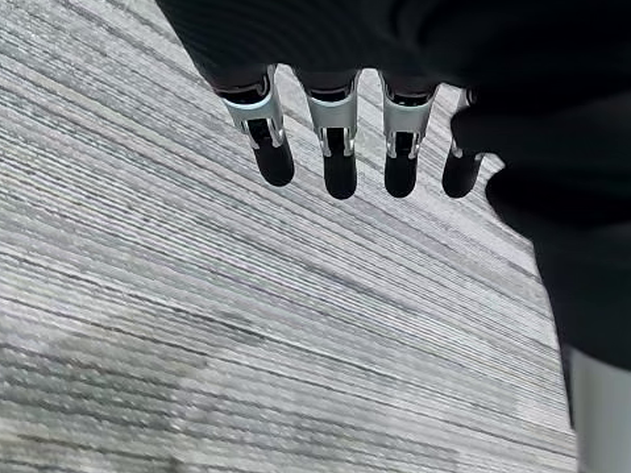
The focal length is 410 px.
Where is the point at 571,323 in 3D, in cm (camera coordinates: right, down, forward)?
(4.1, 1.4, 6.1)

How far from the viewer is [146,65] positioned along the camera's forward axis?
1.316ft

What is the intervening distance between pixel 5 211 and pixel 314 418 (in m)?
0.248

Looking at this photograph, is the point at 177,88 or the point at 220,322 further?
the point at 177,88

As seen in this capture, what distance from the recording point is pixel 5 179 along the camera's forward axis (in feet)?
0.960

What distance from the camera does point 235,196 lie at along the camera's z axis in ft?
1.252

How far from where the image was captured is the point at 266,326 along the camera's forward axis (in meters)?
0.333

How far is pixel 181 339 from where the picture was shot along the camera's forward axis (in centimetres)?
29.5

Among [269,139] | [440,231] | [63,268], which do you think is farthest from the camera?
[440,231]

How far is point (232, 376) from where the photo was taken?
299 millimetres

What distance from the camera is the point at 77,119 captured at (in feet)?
1.115

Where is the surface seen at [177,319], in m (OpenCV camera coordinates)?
(-0.097, 0.059, 0.301)

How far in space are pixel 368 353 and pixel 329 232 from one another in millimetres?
128

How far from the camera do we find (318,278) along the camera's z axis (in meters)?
0.385

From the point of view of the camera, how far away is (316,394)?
0.325 m

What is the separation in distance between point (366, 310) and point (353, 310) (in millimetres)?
17

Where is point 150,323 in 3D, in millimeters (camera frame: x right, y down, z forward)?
(-110, 60, 290)

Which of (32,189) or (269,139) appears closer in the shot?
(269,139)

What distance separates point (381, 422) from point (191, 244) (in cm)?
21.8

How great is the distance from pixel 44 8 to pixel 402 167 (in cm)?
35.1

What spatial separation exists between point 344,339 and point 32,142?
0.893 ft

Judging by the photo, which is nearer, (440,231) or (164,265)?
(164,265)

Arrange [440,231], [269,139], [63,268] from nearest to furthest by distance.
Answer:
[269,139] → [63,268] → [440,231]
